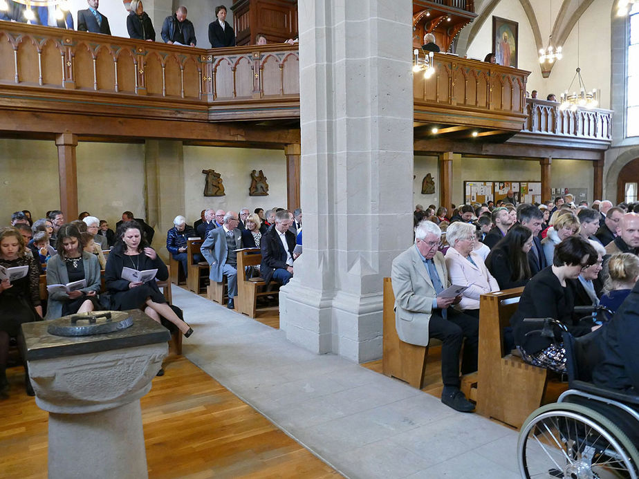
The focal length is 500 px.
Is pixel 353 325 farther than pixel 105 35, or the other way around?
pixel 105 35

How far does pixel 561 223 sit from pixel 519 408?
7.95 feet

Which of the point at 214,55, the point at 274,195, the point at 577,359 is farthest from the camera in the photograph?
the point at 274,195

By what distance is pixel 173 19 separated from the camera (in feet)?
35.0

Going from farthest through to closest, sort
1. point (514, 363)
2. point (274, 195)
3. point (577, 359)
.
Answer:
point (274, 195) > point (514, 363) > point (577, 359)

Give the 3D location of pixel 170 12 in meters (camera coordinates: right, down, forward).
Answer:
(-3.62, -5.50, 12.16)

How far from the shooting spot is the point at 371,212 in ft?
15.8

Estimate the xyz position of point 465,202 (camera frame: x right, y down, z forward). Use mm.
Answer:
(4900, -1257, 16875)

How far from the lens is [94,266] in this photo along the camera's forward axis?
4.98 m

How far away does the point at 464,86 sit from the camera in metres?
11.5

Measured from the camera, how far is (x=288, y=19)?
1320 centimetres

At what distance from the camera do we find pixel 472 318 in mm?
4223

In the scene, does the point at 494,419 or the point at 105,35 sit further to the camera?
the point at 105,35

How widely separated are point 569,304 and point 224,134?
8321 mm

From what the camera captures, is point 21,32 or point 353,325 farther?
point 21,32

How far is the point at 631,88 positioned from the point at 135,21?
668 inches

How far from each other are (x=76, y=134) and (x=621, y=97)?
1811 centimetres

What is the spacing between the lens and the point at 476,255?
4488mm

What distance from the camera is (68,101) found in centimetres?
878

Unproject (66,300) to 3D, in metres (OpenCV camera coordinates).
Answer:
(-2.39, 0.57, 4.72)

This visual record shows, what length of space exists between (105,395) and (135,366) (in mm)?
177

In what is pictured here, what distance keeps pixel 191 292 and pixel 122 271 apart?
3837 mm

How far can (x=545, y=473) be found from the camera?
2.79 m
